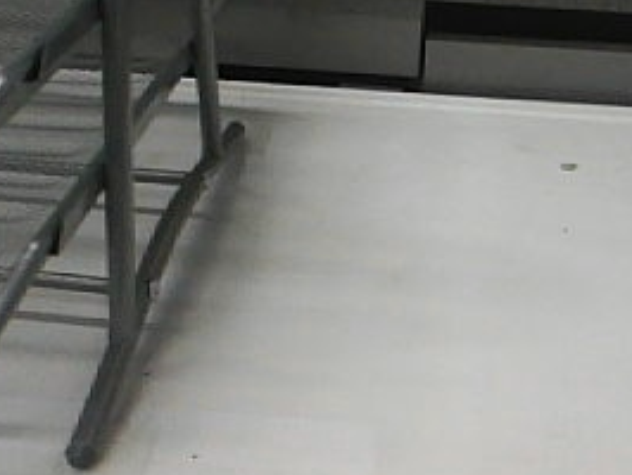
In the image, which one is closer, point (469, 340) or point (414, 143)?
point (469, 340)

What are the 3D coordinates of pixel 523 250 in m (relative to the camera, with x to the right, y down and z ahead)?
(0.095, 0.006, 0.531)

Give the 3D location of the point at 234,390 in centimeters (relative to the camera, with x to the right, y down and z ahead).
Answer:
(-3.0, 5.7, 43.0)

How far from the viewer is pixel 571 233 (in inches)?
21.48

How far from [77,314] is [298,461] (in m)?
0.128

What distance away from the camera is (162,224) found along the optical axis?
498mm

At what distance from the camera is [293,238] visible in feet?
1.759

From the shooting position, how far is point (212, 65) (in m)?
0.554

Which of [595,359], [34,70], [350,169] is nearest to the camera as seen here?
[34,70]

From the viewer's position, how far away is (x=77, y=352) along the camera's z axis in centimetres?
44.9

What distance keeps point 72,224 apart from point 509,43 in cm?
36.0

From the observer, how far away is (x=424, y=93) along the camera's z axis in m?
0.691

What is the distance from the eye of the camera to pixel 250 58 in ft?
2.287

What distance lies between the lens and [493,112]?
0.669 meters

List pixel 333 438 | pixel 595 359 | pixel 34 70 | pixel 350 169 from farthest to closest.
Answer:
pixel 350 169 → pixel 595 359 → pixel 333 438 → pixel 34 70

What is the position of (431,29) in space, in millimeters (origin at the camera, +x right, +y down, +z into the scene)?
(66, -118, 676)

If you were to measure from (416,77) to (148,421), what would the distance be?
341 millimetres

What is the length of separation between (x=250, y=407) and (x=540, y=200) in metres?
0.219

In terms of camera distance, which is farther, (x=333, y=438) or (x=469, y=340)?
(x=469, y=340)

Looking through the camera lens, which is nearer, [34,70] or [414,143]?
[34,70]

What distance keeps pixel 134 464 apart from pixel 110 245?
0.260 ft

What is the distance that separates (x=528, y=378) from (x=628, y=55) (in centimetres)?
29.2

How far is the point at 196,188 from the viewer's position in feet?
1.763
